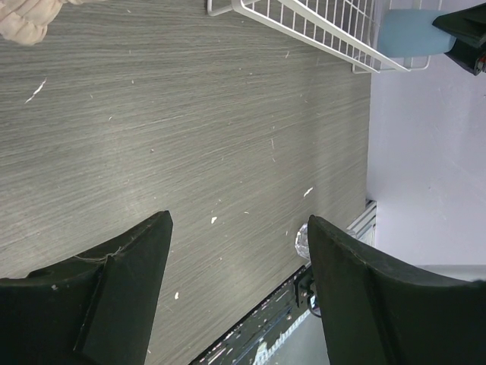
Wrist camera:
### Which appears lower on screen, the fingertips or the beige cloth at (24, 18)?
the fingertips

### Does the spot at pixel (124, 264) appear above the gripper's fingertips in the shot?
no

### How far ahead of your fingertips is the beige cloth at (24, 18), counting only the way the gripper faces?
6.1 cm

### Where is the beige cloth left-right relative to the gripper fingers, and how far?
9.8 cm left

